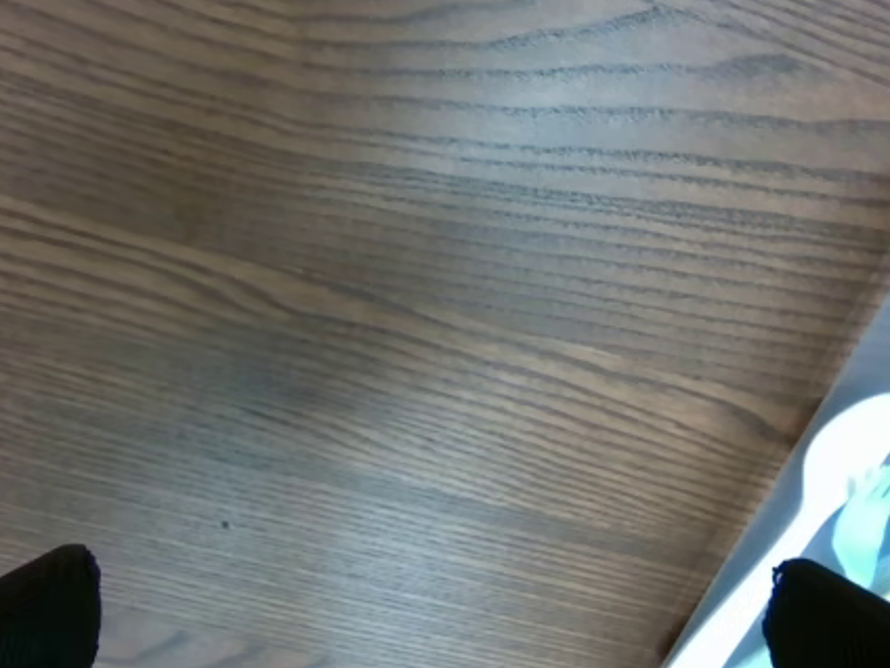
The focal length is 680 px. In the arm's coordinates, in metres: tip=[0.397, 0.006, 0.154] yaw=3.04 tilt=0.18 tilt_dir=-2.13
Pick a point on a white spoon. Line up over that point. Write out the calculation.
White spoon: pixel (853, 442)
Where the gripper would land: (400, 306)
Error right in the image ≈ 0.179 m
Error up in the image ≈ -0.054 m
Image right, in the arm's axes = (cos(yaw), sin(yaw)) = (cos(3.04), sin(3.04)) = (-0.995, 0.101)
Image up, in the arm's axes = (-sin(yaw), cos(yaw)) = (-0.101, -0.995)
Move = error right · image right + error up · image up = 0.179 · (-0.995, 0.101) + (-0.054) · (-0.101, -0.995) = (-0.173, 0.072) m
Goal = tip + move = (0.397, 0.006) + (-0.173, 0.072) = (0.224, 0.078) m
Length of the move = √((-0.173)² + 0.072²) = 0.187 m
Lined up to begin with (within 0.02 m)? 0.187 ≥ 0.02, so no
